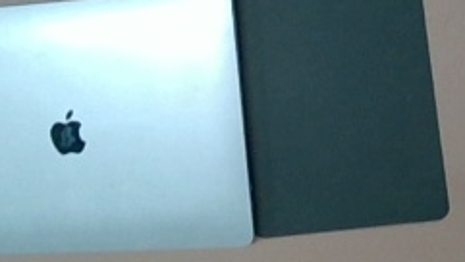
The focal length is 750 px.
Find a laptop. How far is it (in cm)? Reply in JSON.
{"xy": [68, 124], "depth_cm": 61.9}
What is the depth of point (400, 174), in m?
0.601
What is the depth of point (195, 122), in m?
0.605
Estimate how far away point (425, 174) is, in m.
0.599
